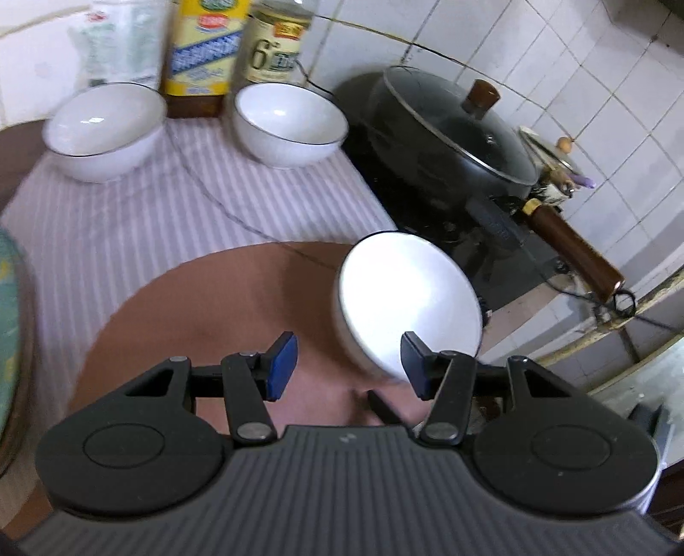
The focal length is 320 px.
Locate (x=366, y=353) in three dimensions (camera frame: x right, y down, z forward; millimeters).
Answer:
(13, 54, 187)

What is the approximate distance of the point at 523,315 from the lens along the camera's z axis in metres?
0.612

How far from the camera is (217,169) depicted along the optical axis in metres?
0.299

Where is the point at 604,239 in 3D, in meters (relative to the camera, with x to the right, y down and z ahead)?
(0.784, -0.071, 0.721)

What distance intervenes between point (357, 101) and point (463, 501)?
563 millimetres

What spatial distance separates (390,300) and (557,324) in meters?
0.922

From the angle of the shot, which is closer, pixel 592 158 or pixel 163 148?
pixel 163 148

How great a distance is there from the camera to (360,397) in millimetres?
231

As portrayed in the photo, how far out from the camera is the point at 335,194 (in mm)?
347

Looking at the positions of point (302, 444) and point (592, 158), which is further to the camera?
point (592, 158)

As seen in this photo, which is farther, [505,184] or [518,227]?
[505,184]

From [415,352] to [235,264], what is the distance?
18.2 cm

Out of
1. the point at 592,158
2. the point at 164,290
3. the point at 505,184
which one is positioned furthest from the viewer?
the point at 592,158

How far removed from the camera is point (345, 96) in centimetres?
48.5

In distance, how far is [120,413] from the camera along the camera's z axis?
55 mm

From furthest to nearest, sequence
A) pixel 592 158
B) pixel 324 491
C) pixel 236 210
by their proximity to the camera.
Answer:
pixel 592 158
pixel 236 210
pixel 324 491

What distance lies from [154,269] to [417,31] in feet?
1.675

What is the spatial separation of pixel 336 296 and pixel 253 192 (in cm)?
15.4

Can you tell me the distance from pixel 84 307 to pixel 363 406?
227mm

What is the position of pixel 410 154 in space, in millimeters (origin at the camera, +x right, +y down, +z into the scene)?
(74, -124, 341)

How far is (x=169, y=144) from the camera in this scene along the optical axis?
0.946 ft

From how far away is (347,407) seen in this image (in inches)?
8.77

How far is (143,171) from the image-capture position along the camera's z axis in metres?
0.258
